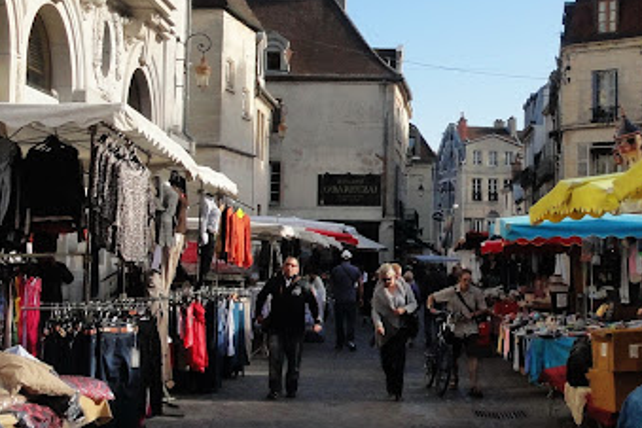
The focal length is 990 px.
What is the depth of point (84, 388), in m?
7.312
